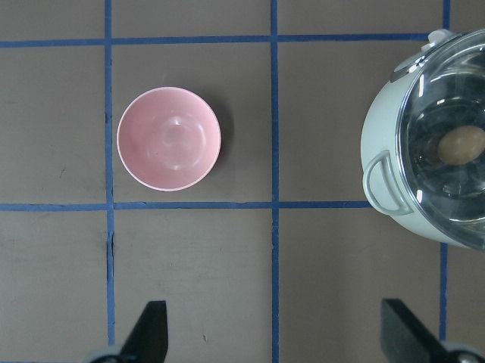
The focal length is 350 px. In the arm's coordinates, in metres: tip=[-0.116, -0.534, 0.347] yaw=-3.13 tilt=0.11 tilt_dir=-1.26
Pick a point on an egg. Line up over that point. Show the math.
Egg: pixel (462, 145)
Where the gripper would land: (261, 221)
Error right in the picture ≈ 0.256 m
Error up in the picture ≈ 0.101 m
Picture right, in the arm's axes = (cos(yaw), sin(yaw)) = (cos(-3.13), sin(-3.13)) = (-1.000, -0.012)
Picture up, in the arm's axes = (-sin(yaw), cos(yaw)) = (0.012, -1.000)
Move = error right * picture right + error up * picture up = 0.256 * (-1.000, -0.012) + 0.101 * (0.012, -1.000) = (-0.255, -0.104) m
New position = tip + move = (-0.116, -0.534) + (-0.255, -0.104) = (-0.371, -0.638) m
Length of the move = sqrt((-0.255)^2 + (-0.104)^2) = 0.275 m
Lined up before moving (within 0.02 m)? 0.275 >= 0.02, so no
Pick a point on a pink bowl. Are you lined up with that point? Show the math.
Pink bowl: pixel (169, 131)
Where the gripper would land: (261, 221)
Error right in the picture ≈ -0.130 m
Error up in the picture ≈ 0.131 m
Picture right, in the arm's axes = (cos(yaw), sin(yaw)) = (cos(-3.13), sin(-3.13)) = (-1.000, -0.012)
Picture up, in the arm's axes = (-sin(yaw), cos(yaw)) = (0.012, -1.000)
Move = error right * picture right + error up * picture up = -0.130 * (-1.000, -0.012) + 0.131 * (0.012, -1.000) = (0.132, -0.129) m
New position = tip + move = (-0.116, -0.534) + (0.132, -0.129) = (0.016, -0.663) m
Length of the move = sqrt(0.132^2 + (-0.129)^2) = 0.185 m
Lined up (within 0.02 m)? 0.185 >= 0.02, so no
